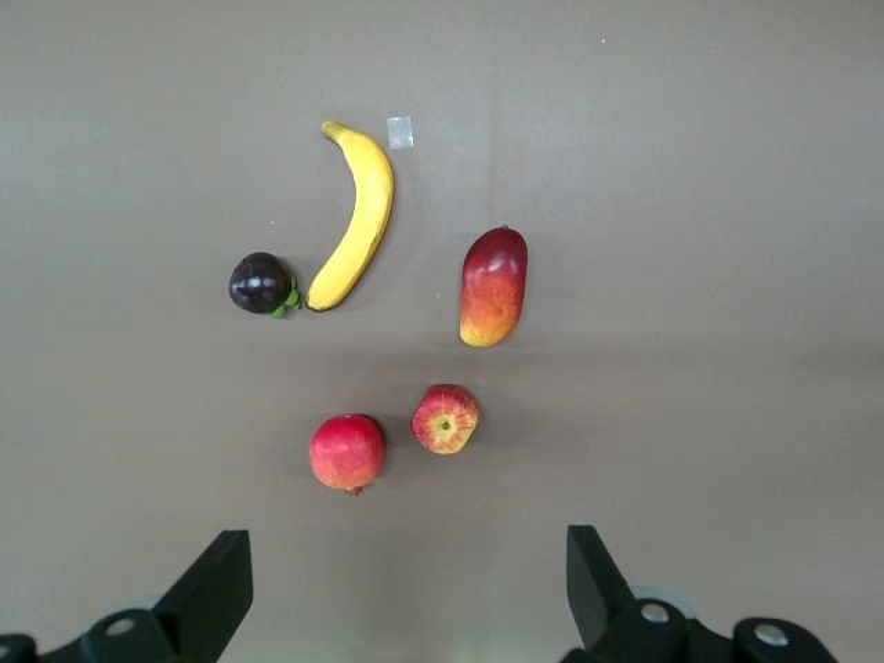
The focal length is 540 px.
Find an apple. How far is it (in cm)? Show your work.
Pixel: (446, 415)
Edges: (428, 447), (462, 389)
Size in pixels = √((462 - 428)² + (447 - 389)²) = 67 px
Physical size ≈ 7.0 cm
Depth = focal length · physical size / size in pixels = 540 · 7.0 / 67 = 56.4 cm
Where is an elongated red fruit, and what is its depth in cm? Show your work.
Pixel: (495, 263)
Edges: (491, 343), (496, 228)
Size in pixels = √((496 - 491)² + (343 - 228)²) = 115 px
Physical size ≈ 11.4 cm
Depth = focal length · physical size / size in pixels = 540 · 11.4 / 115 = 53.5 cm
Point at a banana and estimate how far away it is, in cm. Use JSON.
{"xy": [339, 275], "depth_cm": 53.8}
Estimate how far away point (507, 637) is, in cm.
64.9
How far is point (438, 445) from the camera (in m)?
0.541
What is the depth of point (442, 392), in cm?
55.1
